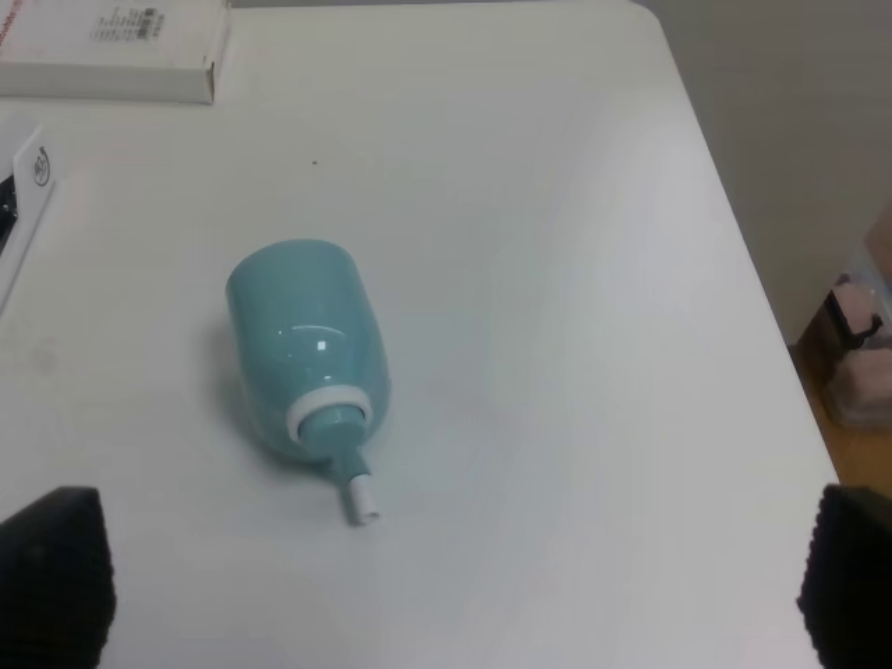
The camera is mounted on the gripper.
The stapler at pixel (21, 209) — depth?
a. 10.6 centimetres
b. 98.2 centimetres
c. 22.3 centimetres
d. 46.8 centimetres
d. 46.8 centimetres
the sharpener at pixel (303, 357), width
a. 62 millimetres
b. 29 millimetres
a. 62 millimetres
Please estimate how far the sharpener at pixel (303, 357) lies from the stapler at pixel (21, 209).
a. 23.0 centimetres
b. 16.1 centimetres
a. 23.0 centimetres
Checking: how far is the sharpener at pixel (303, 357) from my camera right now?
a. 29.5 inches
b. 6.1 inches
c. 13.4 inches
c. 13.4 inches
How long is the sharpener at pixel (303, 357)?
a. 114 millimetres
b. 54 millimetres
a. 114 millimetres
